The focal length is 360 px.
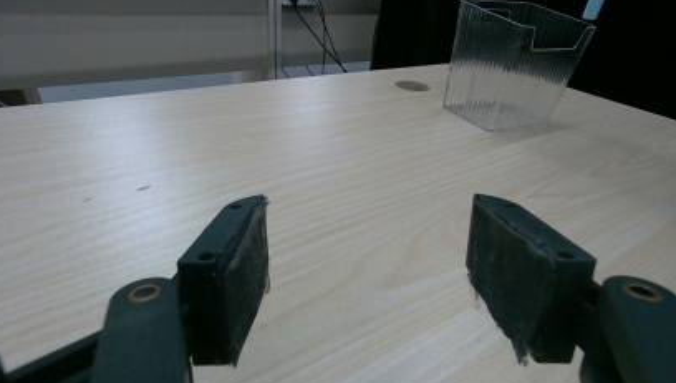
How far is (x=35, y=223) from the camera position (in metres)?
0.209

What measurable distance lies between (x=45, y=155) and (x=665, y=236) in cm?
45.7

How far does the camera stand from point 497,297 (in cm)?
8.6

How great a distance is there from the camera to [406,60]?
1.521m

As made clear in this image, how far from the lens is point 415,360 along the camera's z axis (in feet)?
0.510

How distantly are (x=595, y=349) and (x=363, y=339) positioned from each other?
0.365 ft

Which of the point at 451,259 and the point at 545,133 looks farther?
the point at 545,133

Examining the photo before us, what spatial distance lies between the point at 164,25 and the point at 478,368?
1.575 meters

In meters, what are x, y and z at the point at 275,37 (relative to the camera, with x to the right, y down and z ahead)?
(-0.272, -0.674, 1.577)

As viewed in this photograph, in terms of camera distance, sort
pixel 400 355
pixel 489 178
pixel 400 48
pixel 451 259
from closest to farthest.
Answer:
pixel 400 355 < pixel 451 259 < pixel 489 178 < pixel 400 48

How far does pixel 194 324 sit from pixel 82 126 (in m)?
0.326

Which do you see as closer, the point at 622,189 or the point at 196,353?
the point at 196,353

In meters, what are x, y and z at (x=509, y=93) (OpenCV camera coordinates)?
(0.171, -0.098, 0.357)

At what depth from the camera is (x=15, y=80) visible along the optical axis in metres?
1.237

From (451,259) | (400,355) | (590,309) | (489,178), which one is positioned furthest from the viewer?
(489,178)

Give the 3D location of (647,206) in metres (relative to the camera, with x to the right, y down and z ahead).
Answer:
(0.247, 0.012, 0.283)

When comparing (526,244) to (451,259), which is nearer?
(526,244)

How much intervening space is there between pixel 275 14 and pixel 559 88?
1402mm

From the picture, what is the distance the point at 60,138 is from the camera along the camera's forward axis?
295 mm

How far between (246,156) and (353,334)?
7.11 inches

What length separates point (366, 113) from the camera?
0.399 metres

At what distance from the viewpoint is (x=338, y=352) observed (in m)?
0.156

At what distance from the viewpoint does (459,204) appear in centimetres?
26.2
